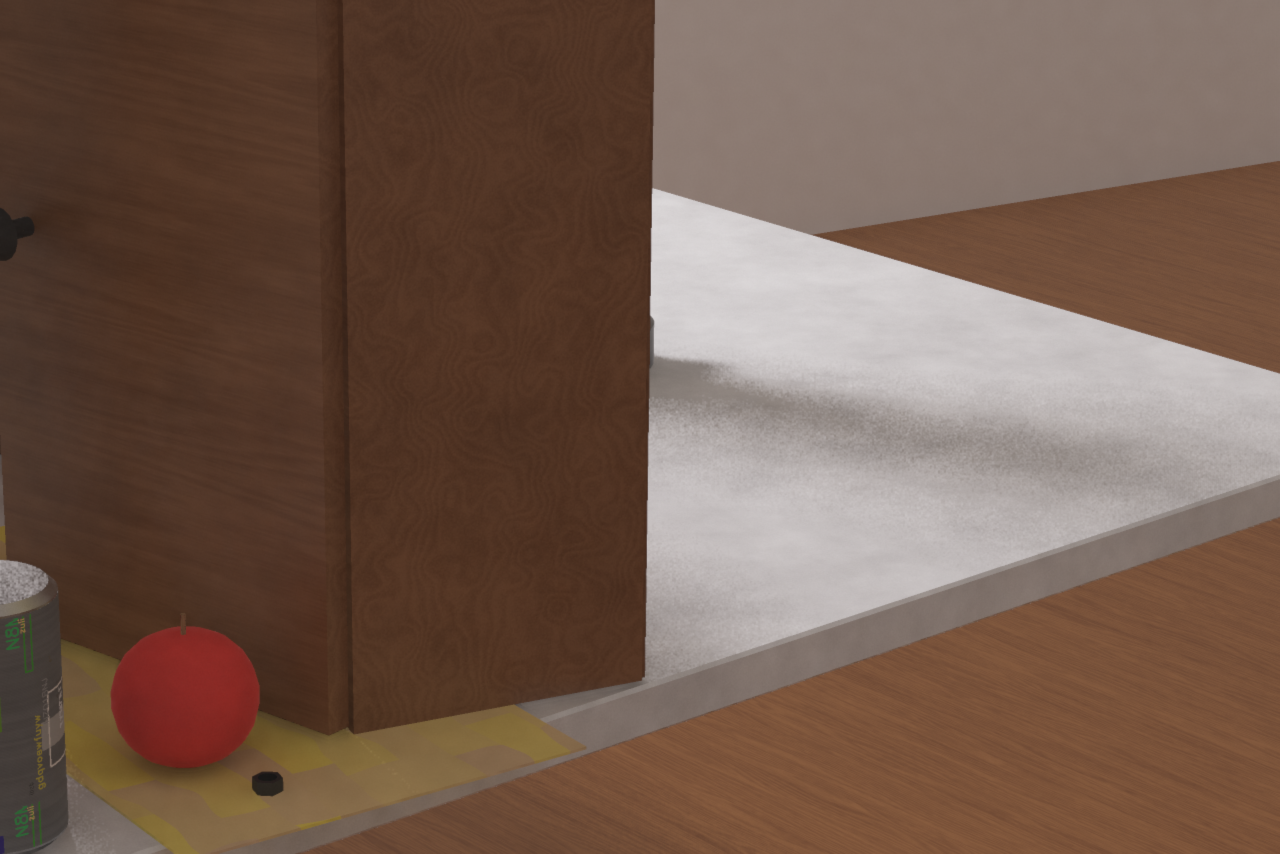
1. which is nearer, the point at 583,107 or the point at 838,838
The point at 583,107.
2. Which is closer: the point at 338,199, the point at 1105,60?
The point at 338,199.
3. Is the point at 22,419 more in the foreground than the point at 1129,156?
Yes.
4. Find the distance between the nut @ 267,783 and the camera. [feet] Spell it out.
Five feet.
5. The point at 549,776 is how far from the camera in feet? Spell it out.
Twelve feet.
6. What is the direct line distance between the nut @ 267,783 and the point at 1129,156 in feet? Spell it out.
Fifteen feet.
